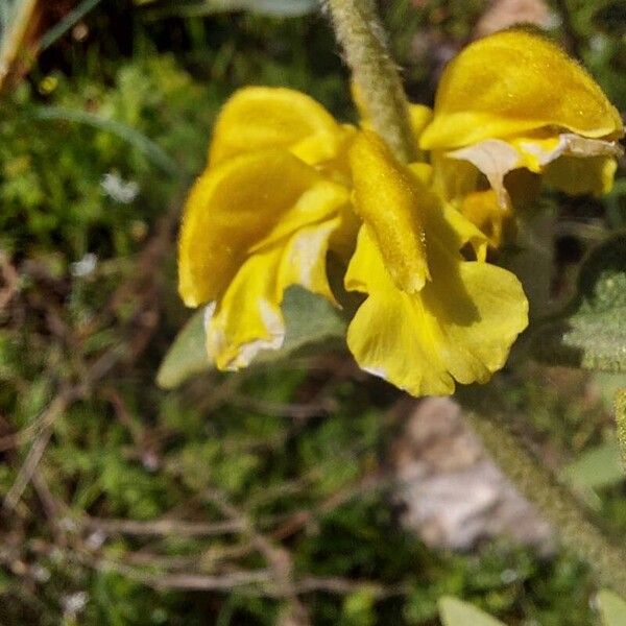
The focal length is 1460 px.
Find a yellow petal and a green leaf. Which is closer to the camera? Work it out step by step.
Yellow petal: pixel (516, 94), depth ≈ 17.1 cm
Green leaf: pixel (296, 337), depth ≈ 19.6 cm
Compare the depths: 17.1 < 19.6
Answer: yellow petal
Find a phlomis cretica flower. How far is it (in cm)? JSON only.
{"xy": [388, 212], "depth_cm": 16.5}
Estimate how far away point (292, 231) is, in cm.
17.7
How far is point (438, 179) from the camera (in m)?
0.179
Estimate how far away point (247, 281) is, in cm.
17.6
